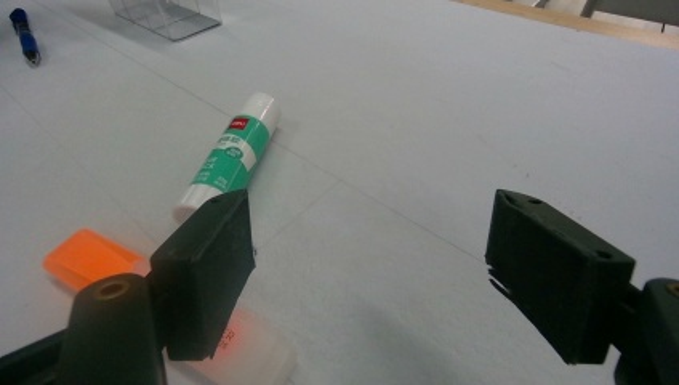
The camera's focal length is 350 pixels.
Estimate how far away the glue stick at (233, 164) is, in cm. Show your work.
Actual size ≈ 2.3 cm
Opposite edges: (212, 151), (250, 175)
Size in pixels = sqrt((250 - 212)^2 + (175 - 151)^2) = 45 px
Depth = focal length * actual size / size in pixels = 350 * 2.3 / 45 = 17.9 cm
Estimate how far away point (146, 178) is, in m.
0.206
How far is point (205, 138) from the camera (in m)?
0.231
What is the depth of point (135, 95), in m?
0.270
